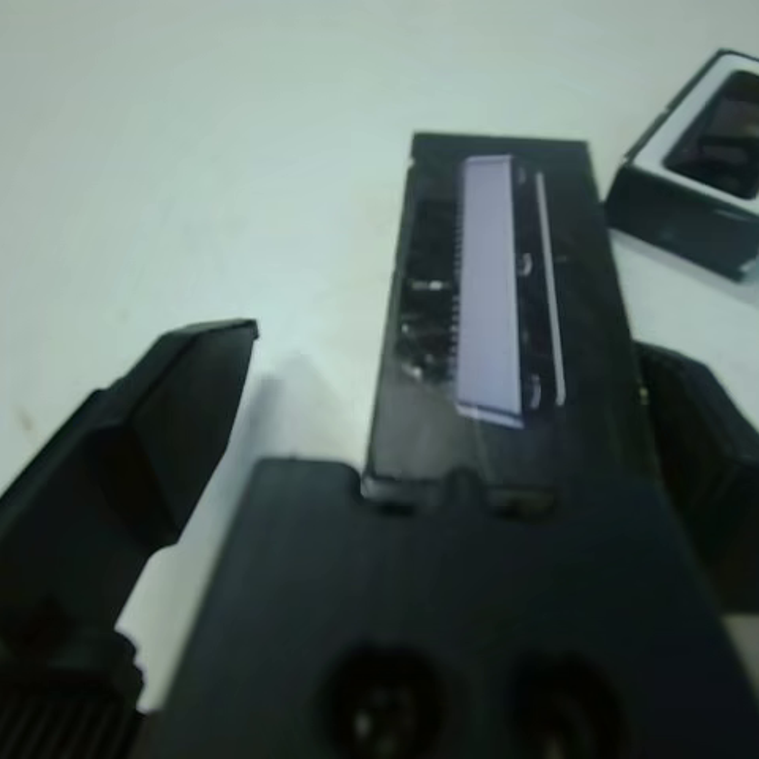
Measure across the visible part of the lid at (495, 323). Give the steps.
True span ≈ 5.3 cm
Endpoints: (387, 320), (629, 328)
Span in pixels = √((629 − 387)² + (328 − 320)²) = 242 px
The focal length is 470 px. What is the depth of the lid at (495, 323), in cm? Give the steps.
Depth = focal length × true span / span in pixels = 470 × 5.3 / 242 = 10.3 cm
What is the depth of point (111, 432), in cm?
7.0
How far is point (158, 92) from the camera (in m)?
0.21
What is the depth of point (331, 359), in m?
0.13
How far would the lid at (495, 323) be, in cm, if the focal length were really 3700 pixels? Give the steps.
Depth = focal length × true span / span in pixels = 3700 × 5.3 / 242 = 81.0 cm
